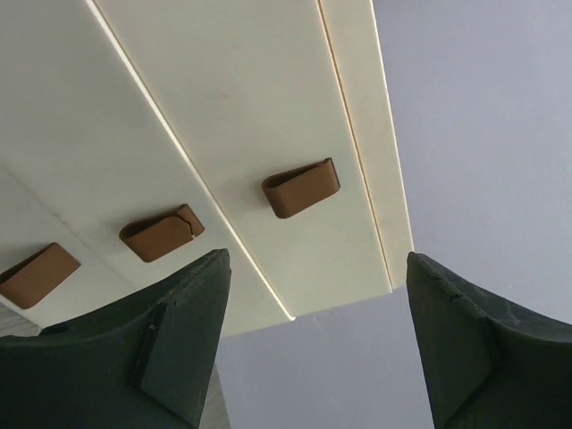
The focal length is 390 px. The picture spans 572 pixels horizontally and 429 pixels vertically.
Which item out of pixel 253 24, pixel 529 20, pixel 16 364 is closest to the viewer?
pixel 16 364

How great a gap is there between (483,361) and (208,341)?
83mm

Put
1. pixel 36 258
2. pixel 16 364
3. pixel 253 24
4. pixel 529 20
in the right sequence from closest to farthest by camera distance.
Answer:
1. pixel 16 364
2. pixel 253 24
3. pixel 36 258
4. pixel 529 20

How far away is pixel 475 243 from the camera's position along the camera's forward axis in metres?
0.48

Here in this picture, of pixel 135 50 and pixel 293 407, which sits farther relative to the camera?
pixel 293 407

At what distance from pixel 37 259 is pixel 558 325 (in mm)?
226

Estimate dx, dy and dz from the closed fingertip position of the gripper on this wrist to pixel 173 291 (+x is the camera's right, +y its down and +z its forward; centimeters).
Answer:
(-4.1, 0.2, -4.4)

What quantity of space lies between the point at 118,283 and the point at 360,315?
1.113 feet

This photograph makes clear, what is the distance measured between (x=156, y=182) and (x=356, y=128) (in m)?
0.10

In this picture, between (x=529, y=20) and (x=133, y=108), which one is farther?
(x=529, y=20)

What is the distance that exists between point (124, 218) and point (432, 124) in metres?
0.42

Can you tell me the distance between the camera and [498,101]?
1.581ft

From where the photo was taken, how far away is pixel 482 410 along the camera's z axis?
0.08m

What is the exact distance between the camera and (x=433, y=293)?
0.361ft

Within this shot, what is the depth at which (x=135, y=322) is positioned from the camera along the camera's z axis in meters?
0.08

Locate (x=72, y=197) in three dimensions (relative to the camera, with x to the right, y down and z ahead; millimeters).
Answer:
(-100, -8, 192)

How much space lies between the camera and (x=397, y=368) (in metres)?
0.48

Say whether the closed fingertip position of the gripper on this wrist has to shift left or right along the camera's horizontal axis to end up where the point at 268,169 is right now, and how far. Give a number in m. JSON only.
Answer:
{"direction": "left", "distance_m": 0.020}

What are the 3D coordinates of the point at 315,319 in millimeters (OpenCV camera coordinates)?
(41, 139, 508)

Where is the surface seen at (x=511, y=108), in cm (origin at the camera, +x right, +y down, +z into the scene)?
(29.6, -13.9, 47.8)

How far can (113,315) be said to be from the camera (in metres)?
0.09

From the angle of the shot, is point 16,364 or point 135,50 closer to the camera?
point 16,364

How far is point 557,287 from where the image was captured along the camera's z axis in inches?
17.84

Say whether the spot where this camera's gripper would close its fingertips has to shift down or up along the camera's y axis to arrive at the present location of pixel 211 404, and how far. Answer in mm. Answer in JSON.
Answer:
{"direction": "down", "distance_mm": 194}

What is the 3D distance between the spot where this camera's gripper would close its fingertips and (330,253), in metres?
0.09

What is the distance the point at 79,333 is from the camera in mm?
74

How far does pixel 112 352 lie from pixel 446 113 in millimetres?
513
